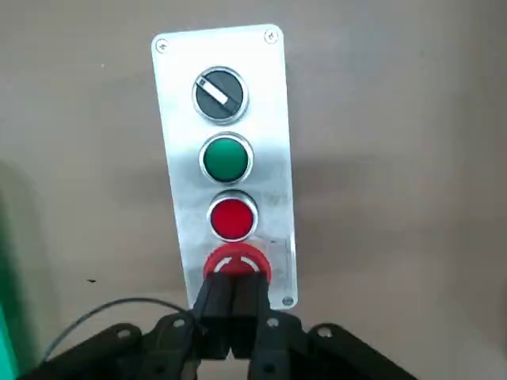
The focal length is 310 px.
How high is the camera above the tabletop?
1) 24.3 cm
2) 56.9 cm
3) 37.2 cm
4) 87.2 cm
1

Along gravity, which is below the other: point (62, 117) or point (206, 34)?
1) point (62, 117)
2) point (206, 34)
1

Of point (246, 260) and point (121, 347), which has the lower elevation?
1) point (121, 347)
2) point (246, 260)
2

